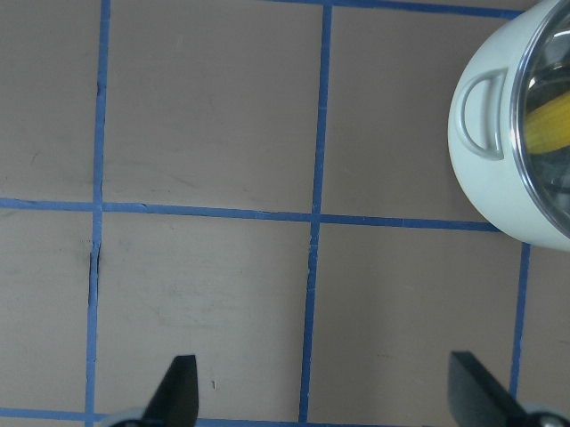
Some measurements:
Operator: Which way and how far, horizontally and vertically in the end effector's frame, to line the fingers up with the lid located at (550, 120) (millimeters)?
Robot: Move the gripper 232 mm to the right and 121 mm up.
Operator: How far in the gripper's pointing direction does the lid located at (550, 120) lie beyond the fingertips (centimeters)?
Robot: It's 23.3 cm.
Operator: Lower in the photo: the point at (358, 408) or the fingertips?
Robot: In the photo, the point at (358, 408) appears lower than the fingertips.
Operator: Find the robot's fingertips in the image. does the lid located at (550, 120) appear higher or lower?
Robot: The lid located at (550, 120) is higher in the image.
